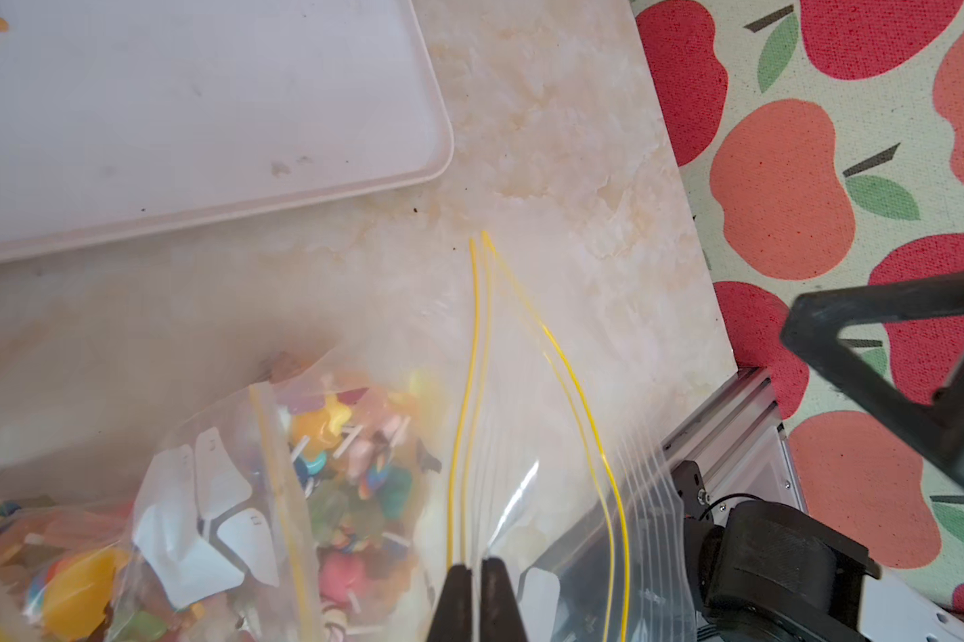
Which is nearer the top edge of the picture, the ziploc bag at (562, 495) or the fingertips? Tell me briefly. The ziploc bag at (562, 495) is nearer the top of the picture than the fingertips.
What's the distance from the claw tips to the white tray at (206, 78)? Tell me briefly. The gap is 277 mm.
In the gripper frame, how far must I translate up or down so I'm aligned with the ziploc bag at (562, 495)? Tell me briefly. Shift 190 mm down.
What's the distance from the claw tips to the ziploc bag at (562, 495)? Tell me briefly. The gap is 290 mm.
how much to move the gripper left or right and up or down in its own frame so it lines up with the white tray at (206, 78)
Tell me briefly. Shift 143 mm left and 89 mm up.
